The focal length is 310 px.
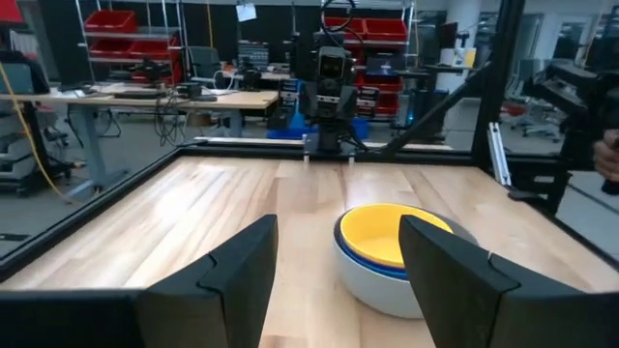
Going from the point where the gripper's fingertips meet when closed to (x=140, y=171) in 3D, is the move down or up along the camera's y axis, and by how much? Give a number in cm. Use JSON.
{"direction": "up", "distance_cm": 3.0}

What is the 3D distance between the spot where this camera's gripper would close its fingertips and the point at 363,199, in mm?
475

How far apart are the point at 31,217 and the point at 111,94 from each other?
973 millimetres

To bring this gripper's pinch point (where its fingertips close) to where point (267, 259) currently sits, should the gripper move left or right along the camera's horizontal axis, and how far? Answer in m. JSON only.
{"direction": "left", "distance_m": 0.023}

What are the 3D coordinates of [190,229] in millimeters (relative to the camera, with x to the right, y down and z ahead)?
(-180, 78, 461)

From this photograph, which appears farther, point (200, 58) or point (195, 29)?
point (195, 29)

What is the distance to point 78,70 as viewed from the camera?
3.546m

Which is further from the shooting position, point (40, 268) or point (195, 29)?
point (195, 29)

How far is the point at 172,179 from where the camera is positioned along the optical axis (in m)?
0.643

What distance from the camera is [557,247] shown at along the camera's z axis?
1.461 ft

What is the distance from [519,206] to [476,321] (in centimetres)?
61.2

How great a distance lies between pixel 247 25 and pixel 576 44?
445.4 cm

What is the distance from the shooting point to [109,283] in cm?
34.6

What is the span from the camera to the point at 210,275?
2.58 inches

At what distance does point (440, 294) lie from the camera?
0.261ft

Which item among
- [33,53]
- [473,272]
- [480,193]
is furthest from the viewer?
[33,53]

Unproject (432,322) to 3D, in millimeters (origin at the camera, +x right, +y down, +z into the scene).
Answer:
(33, 39, 84)

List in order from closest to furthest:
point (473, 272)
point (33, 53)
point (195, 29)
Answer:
point (473, 272) → point (33, 53) → point (195, 29)

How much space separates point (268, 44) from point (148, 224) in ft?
14.378

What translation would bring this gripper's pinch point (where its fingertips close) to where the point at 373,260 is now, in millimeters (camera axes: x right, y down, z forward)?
(48, 60, 185)

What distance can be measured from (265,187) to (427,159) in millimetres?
416

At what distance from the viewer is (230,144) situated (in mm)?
826

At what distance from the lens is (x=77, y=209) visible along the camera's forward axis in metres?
0.471

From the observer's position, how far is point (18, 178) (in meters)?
2.278

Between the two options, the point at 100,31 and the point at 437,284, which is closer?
the point at 437,284

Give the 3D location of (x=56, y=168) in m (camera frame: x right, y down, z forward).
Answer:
(-2.094, -0.067, 2.537)

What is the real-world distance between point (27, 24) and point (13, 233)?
154.7cm
